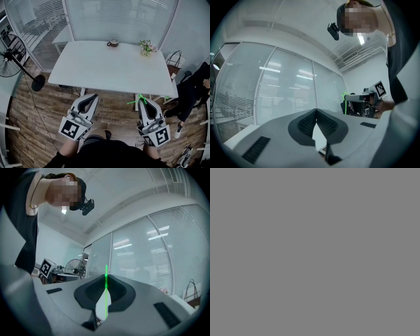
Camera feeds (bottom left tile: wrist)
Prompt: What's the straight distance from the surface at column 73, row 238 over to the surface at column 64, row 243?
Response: ~0.63 m

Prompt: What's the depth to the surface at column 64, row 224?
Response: Approximately 2.38 m.

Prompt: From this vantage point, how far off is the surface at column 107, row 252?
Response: Around 1.33 m.

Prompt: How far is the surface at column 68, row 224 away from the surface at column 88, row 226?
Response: It comes to 1.40 m.

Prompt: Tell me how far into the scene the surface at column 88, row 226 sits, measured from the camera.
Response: The depth is 2.74 m.

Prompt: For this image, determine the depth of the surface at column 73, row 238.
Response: Estimated at 2.63 m.

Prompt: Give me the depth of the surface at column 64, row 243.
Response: Close to 2.17 m.

